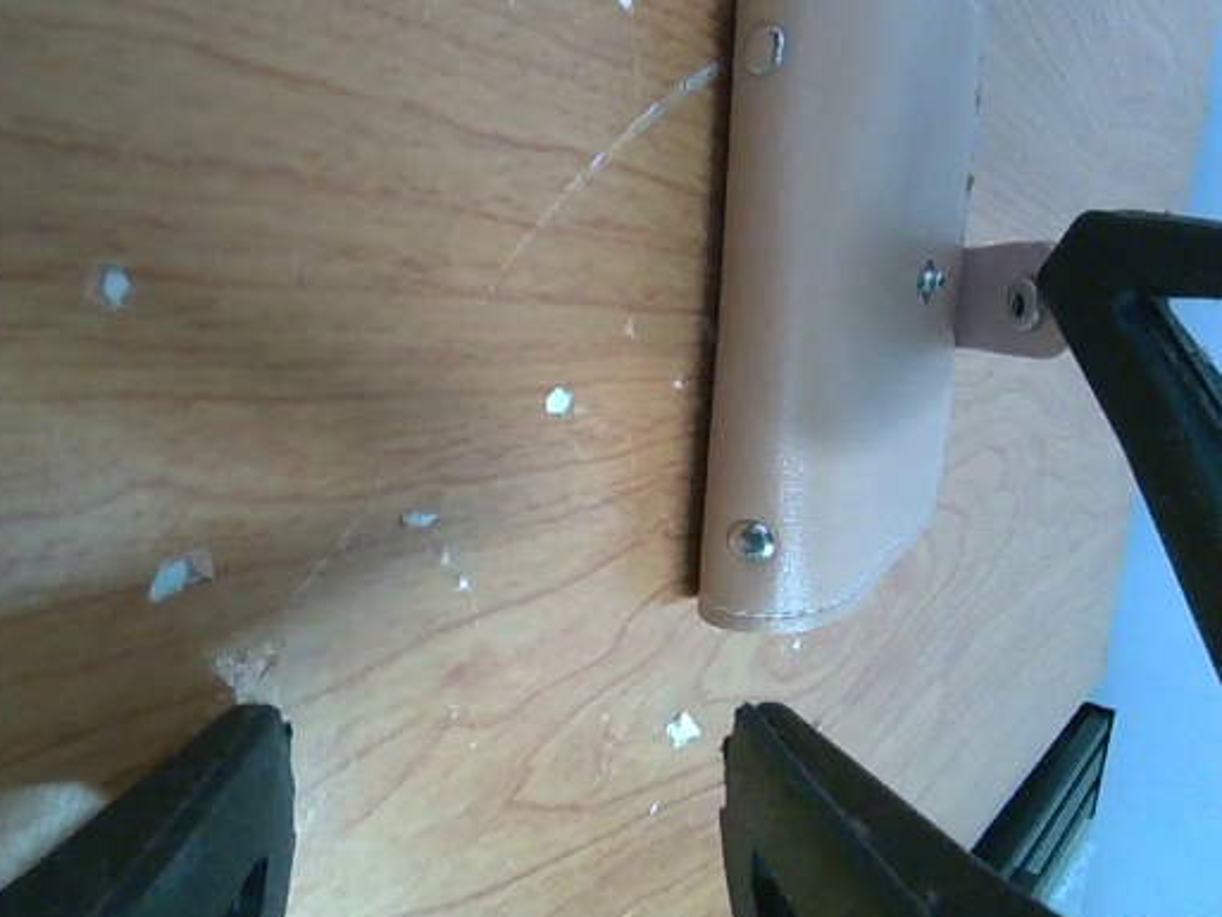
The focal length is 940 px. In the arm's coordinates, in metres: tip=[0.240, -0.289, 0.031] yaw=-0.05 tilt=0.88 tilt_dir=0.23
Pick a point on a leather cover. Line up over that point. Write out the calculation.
Leather cover: at (856, 134)
Spot straight below the gripper: (372, 699)
Error right in the image ≈ 0.079 m
Error up in the image ≈ 0.066 m
Image right, in the arm's axes = (cos(yaw), sin(yaw)) = (cos(-0.05), sin(-0.05)) = (0.999, -0.050)
Image up, in the arm's axes = (-sin(yaw), cos(yaw)) = (0.050, 0.999)
Move = error right × image right + error up × image up = 0.079 × (0.999, -0.050) + 0.066 × (0.050, 0.999) = (0.082, 0.062) m
Target = tip + move = (0.240, -0.289) + (0.082, 0.062) = (0.322, -0.227) m
Length of the move = √(0.082² + 0.062²) = 0.103 m
Lined up to begin with (within 0.02 m)? 0.103 ≥ 0.02, so no
